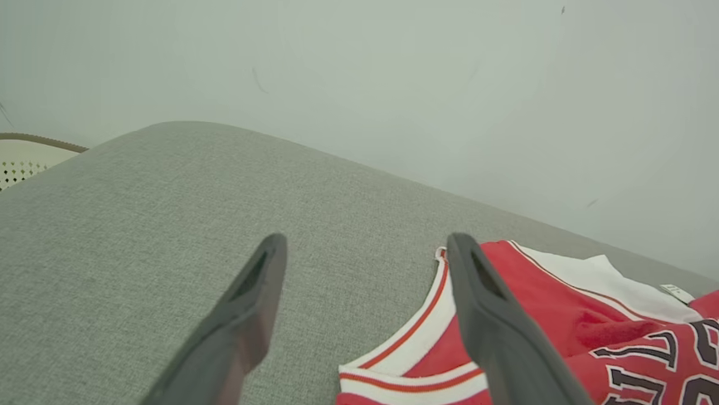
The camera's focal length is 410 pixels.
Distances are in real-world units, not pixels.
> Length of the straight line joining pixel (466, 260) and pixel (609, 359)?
18.6 cm
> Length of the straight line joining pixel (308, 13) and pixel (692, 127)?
55.9 cm
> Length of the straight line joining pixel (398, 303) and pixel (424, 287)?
2.9 cm
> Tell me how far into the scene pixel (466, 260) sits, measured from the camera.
9.2 cm
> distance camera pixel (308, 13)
55.3 cm
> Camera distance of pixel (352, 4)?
54.3 cm
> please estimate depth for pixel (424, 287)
27.7 cm
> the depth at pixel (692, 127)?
55.7 cm
